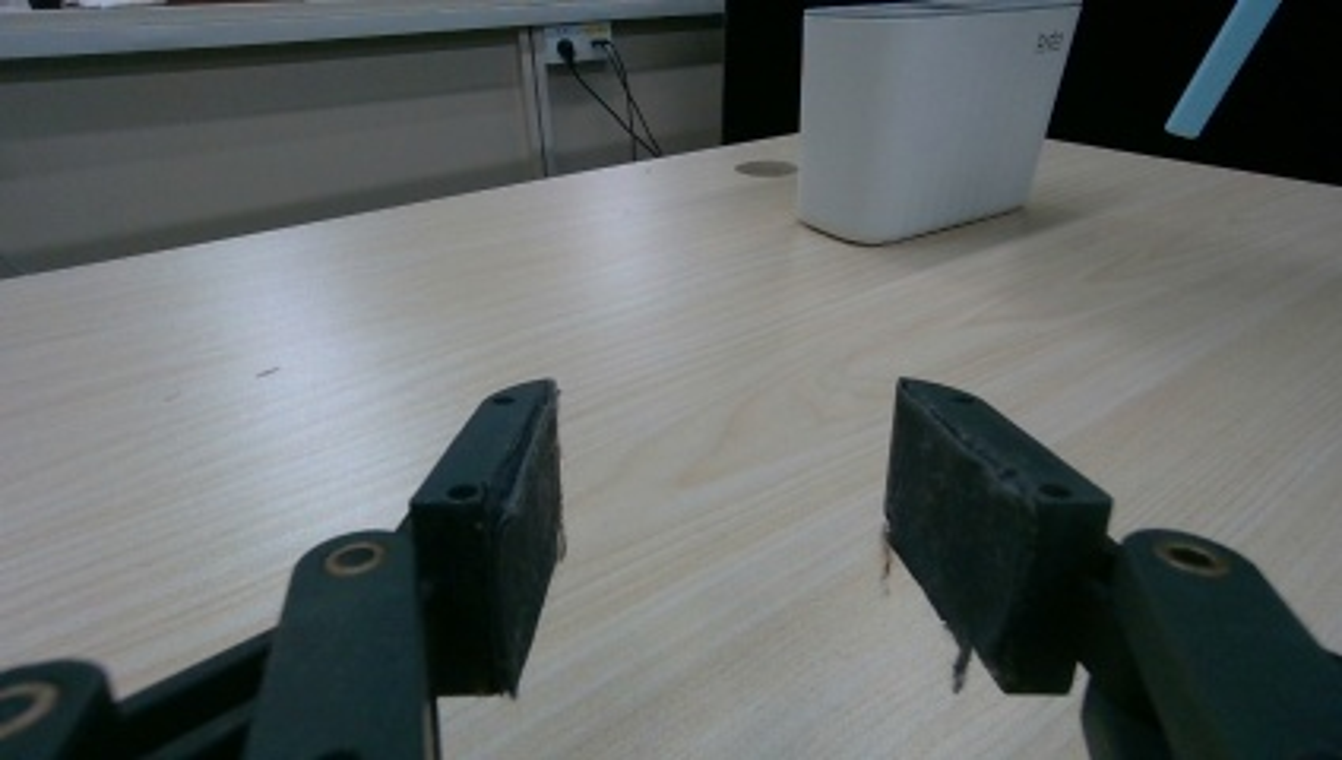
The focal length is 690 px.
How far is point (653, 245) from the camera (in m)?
0.376
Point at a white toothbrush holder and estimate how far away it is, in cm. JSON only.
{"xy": [925, 118], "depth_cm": 33.5}
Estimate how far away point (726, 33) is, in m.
1.752
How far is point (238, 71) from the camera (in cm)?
131.8
